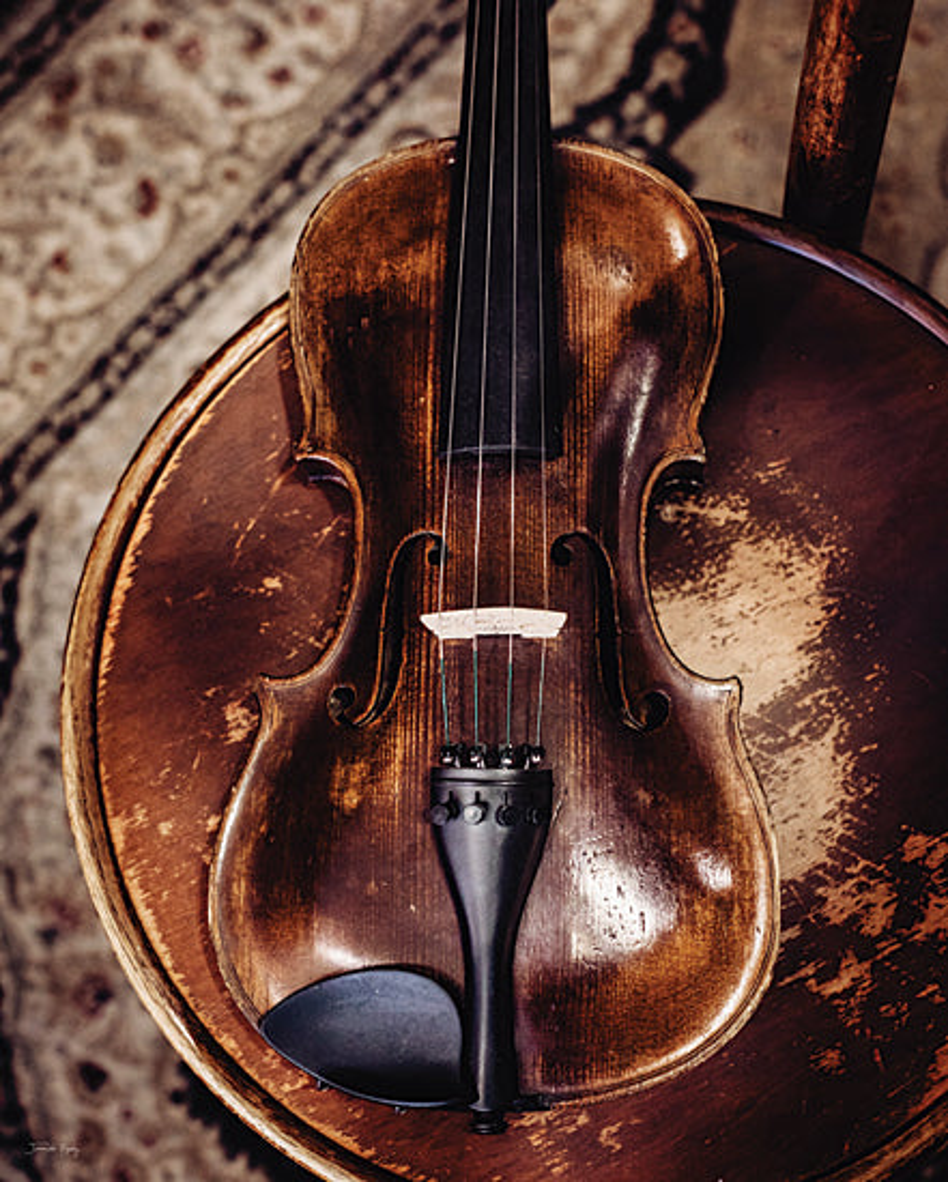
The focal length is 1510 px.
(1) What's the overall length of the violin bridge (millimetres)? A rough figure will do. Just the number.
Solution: 41
